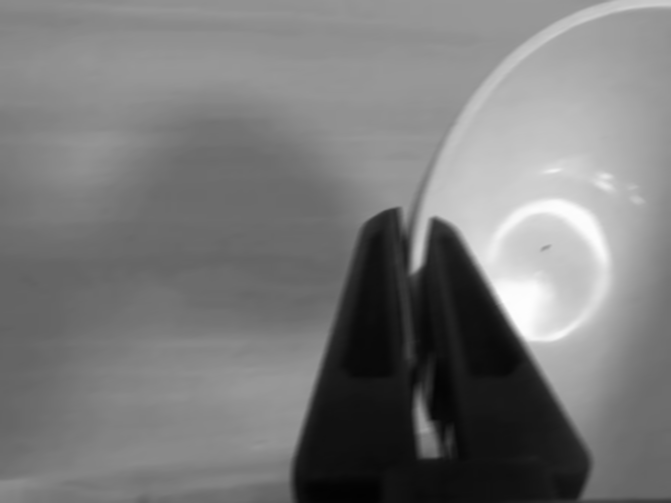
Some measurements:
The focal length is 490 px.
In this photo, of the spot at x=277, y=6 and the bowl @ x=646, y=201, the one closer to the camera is the bowl @ x=646, y=201.
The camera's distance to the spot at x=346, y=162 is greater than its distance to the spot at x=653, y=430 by 214mm.
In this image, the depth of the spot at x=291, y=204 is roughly 350mm.
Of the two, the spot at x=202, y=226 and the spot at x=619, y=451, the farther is the spot at x=202, y=226.
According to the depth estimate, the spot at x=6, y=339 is 295mm from the camera.
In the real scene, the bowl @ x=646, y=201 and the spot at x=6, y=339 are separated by 332mm, point to point.
